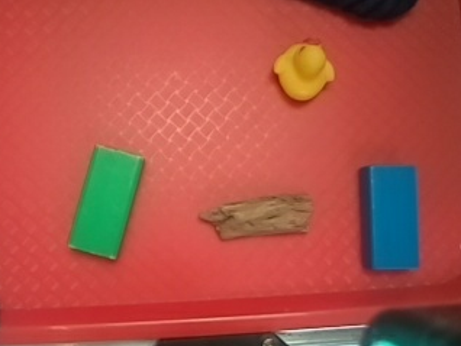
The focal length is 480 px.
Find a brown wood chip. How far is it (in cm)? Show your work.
Pixel: (258, 216)
Opposite edges: (205, 221), (312, 213)
Apparent size = sqrt((312 - 205)**2 + (221 - 213)**2) = 107 px
Actual size ~ 6.0 cm
Distance = focal length * actual size / apparent size = 480 * 6.0 / 107 = 26.9 cm
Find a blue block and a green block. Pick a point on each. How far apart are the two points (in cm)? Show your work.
Blue block: at (390, 216), depth ~ 27.0 cm
Green block: at (106, 201), depth ~ 26.3 cm
Difference in the image plane ~ 16.0 cm
Depth difference = 27.0 - 26.3 = 0.7 cm
Straight-line distance = sqrt(difference in the image plane**2 + depth difference**2) = sqrt(16.0**2 + 0.7**2) = 16.0 cm
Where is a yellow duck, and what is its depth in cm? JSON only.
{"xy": [305, 70], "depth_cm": 26.2}
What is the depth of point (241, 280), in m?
0.274
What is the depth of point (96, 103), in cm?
27.7
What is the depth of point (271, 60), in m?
0.281
